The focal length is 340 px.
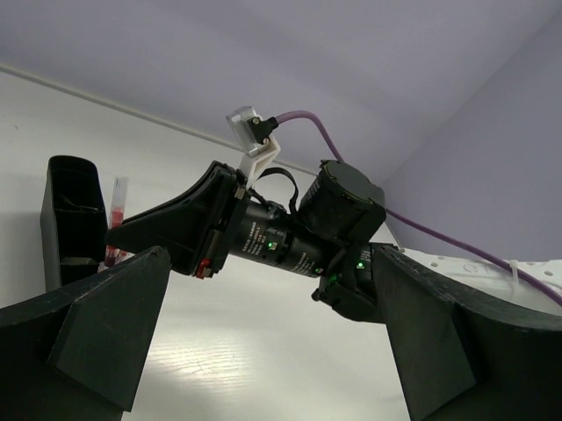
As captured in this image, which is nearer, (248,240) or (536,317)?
(536,317)

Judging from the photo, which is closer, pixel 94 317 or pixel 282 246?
pixel 94 317

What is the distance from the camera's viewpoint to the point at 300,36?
2.386 ft

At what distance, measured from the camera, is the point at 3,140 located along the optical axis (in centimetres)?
48.7

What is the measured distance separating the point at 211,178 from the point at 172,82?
529 millimetres

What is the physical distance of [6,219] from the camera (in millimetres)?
416

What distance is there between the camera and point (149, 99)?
2.440 feet

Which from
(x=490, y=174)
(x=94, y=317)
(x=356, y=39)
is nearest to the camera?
(x=94, y=317)

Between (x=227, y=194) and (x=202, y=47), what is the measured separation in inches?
20.66

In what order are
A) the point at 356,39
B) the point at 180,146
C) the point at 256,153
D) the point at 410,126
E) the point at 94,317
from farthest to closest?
the point at 410,126 > the point at 356,39 > the point at 180,146 > the point at 256,153 > the point at 94,317

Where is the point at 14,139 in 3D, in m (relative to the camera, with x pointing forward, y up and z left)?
(0.497, 0.111, 0.393)

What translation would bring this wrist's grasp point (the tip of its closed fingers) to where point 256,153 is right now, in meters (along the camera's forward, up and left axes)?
(0.157, 0.072, 0.018)

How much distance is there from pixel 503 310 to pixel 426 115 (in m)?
1.037

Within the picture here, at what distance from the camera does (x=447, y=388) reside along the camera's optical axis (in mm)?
84

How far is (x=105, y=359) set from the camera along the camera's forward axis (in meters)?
0.098

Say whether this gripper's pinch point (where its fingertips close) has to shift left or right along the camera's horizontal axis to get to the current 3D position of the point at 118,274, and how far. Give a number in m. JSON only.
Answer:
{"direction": "left", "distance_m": 0.046}

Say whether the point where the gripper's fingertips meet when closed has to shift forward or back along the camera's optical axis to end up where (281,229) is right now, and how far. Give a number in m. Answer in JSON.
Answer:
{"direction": "forward", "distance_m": 0.170}

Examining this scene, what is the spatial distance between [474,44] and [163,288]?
39.07 inches

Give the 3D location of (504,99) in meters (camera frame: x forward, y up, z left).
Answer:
(0.894, 0.305, -0.581)

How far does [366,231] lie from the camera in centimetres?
31.8

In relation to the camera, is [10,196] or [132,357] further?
[10,196]

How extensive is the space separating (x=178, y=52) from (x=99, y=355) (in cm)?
71.2

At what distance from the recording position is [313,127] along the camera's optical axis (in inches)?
36.73

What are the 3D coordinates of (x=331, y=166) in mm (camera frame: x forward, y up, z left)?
(307, 44, -43)

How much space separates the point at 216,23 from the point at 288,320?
1.882ft

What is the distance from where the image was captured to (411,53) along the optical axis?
82.7cm

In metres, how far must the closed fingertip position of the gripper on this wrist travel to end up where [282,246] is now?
0.172
